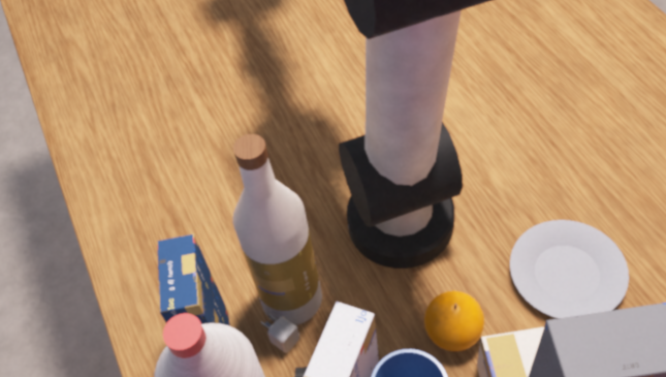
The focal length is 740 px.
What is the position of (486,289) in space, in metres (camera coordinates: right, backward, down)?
(0.190, -0.910, 0.125)

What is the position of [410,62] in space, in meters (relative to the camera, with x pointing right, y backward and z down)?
(0.067, -0.632, -0.108)

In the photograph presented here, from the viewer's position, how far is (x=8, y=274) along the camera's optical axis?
2063 millimetres

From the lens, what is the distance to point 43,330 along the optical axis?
1952mm

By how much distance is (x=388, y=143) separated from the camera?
2.485 feet

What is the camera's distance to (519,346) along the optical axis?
78.2 cm

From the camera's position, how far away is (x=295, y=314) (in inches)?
34.76

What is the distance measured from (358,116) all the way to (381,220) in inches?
10.91

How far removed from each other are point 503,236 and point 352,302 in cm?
21.4

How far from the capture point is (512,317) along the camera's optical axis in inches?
34.85

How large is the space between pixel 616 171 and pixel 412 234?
30.5 cm

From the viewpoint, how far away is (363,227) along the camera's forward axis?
0.937 metres

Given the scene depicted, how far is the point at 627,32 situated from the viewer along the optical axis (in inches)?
45.14

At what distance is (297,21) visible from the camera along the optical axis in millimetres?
1228

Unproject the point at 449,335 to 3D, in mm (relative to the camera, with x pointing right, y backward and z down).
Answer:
(130, -824, 163)
